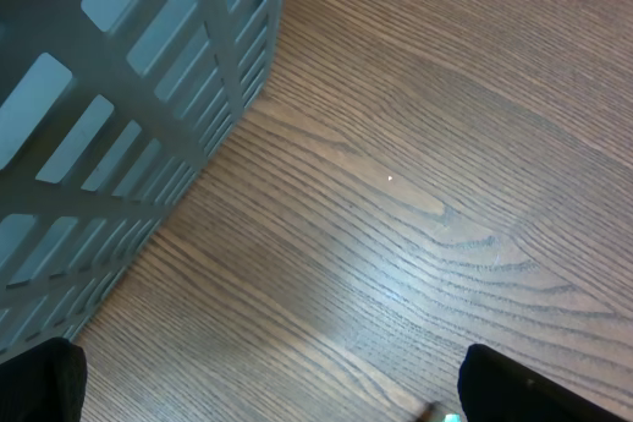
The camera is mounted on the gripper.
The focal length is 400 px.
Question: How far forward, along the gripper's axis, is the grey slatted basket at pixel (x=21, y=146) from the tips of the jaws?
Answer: About 2.5 cm along the axis.

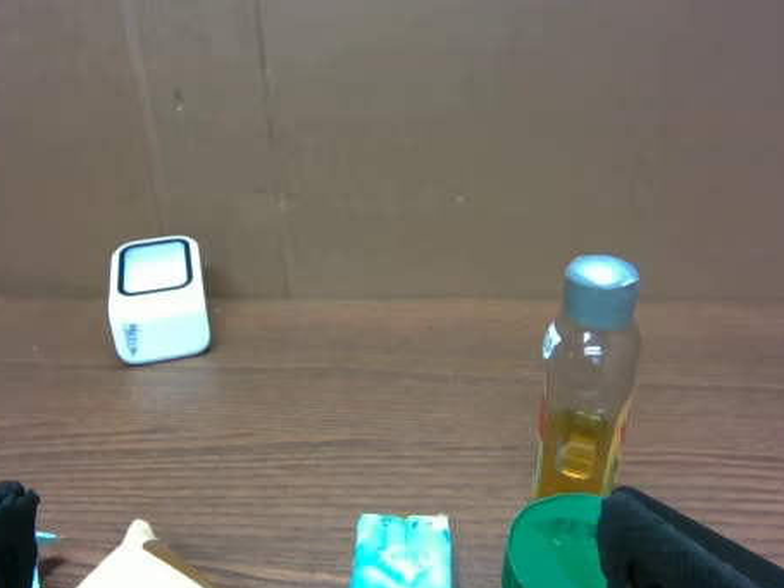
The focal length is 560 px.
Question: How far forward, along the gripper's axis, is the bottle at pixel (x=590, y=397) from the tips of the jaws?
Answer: About 15.3 cm along the axis.

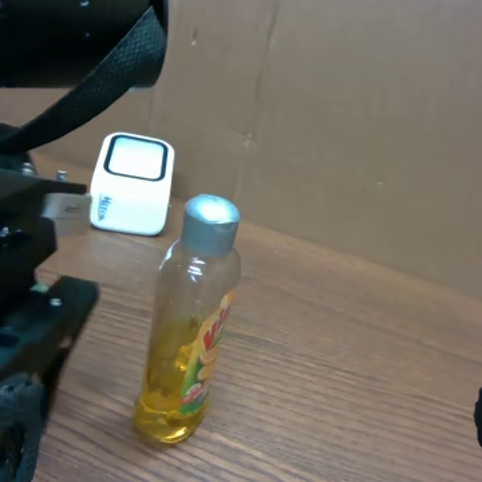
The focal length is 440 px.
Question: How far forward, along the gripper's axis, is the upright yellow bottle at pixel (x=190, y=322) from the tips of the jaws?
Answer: About 13.3 cm along the axis.

